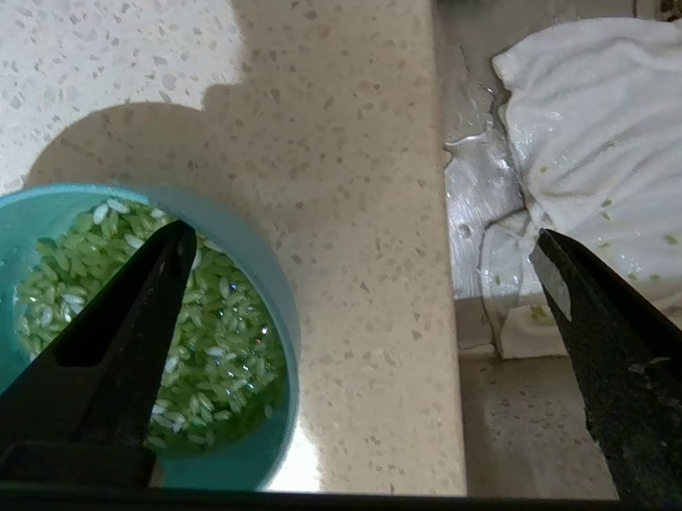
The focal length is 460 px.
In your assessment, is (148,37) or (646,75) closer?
(148,37)

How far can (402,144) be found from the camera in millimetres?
163

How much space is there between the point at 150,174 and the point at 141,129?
1.7cm

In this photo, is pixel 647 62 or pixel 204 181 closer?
pixel 204 181

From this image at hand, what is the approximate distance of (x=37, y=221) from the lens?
0.157 m

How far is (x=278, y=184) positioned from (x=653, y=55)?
32.6 cm

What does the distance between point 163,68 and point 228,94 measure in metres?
0.026

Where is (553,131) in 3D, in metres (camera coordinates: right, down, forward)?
(0.161, -0.094, 0.351)

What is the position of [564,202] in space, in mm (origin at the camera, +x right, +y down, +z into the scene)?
(174, -41, 361)

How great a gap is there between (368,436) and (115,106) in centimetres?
16.2

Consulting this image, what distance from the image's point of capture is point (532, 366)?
15.24 inches

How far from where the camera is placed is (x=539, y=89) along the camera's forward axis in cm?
34.5

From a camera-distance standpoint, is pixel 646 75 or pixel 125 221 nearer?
pixel 125 221

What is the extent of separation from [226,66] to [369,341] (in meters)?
0.114

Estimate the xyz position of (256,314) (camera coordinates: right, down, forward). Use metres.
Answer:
(-0.032, 0.022, 0.170)

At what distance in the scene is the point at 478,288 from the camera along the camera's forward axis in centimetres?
39.3

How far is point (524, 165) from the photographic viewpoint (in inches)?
14.12

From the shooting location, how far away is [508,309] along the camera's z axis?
39.2 cm

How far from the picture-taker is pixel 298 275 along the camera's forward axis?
17.2cm

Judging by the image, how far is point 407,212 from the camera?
0.547 ft

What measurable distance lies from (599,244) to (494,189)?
9.5cm
